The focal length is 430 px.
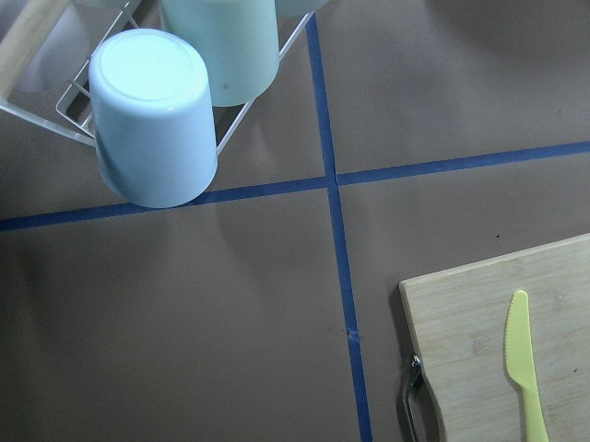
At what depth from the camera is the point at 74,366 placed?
0.36 metres

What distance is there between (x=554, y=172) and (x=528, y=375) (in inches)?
6.88

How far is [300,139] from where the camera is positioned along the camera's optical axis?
36.9cm

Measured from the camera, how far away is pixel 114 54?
0.21m

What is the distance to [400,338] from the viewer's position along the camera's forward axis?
1.210 ft

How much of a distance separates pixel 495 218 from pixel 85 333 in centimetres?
36.5

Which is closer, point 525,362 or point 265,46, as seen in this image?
point 265,46

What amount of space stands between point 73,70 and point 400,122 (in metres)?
0.25

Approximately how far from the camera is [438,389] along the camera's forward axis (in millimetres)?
358

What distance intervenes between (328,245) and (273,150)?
94mm

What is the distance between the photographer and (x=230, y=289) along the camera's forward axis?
1.202 ft

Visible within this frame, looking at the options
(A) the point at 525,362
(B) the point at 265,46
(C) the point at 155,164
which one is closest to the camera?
(C) the point at 155,164

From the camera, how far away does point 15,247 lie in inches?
14.28

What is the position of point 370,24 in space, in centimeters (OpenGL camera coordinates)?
(6.4, 17.2, -37.0)

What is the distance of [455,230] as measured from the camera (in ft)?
1.22

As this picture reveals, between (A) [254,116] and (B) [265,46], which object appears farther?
(A) [254,116]

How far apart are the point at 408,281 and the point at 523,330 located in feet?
0.34

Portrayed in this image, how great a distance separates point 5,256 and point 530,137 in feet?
1.51

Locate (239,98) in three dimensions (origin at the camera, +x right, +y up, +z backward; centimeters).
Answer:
(-3.6, 8.0, -27.3)

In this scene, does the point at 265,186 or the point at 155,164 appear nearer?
the point at 155,164

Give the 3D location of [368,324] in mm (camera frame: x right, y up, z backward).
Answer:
(63, -87, -369)

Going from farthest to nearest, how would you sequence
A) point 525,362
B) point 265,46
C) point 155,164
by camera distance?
point 525,362 > point 265,46 > point 155,164

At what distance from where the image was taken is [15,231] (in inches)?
14.29
